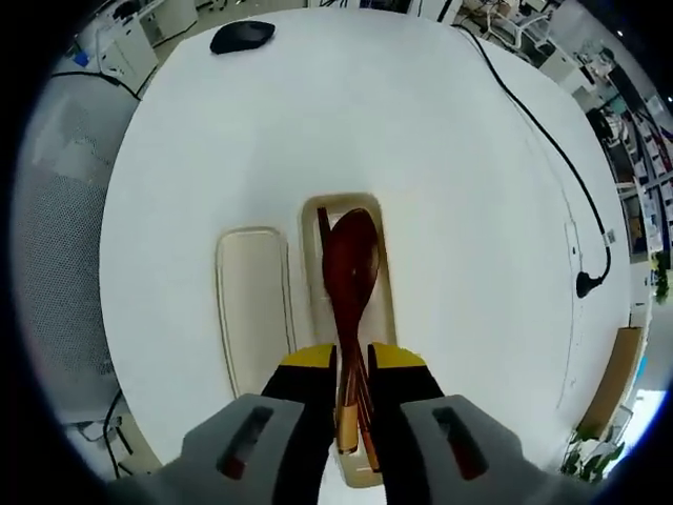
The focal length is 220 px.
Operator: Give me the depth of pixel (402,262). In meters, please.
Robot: 0.159
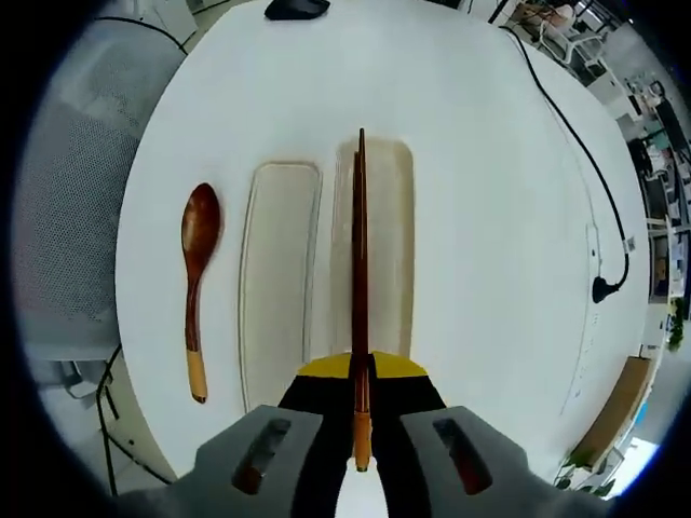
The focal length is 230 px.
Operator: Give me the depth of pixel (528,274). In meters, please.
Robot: 0.173
